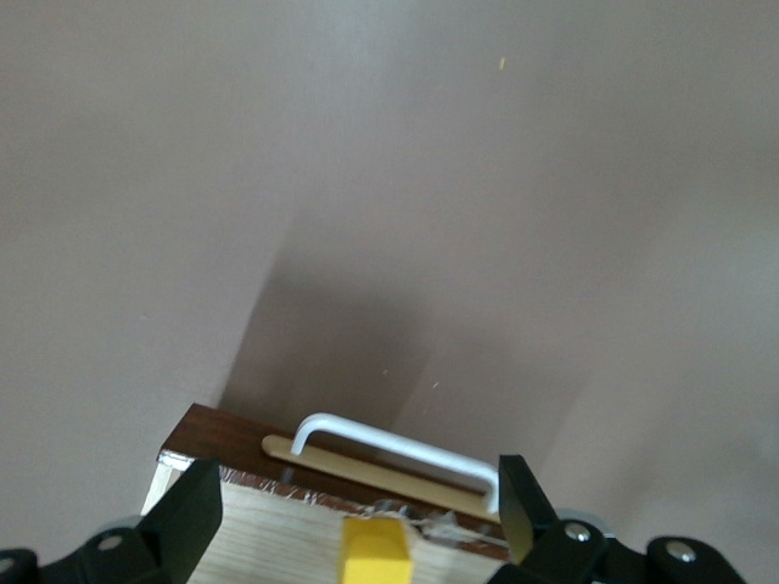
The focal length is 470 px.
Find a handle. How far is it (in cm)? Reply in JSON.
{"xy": [318, 422], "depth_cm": 33.3}
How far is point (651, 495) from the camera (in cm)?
56.0
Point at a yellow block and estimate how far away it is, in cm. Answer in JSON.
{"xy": [374, 550], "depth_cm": 34.0}
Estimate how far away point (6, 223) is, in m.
0.411
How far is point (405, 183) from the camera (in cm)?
44.3
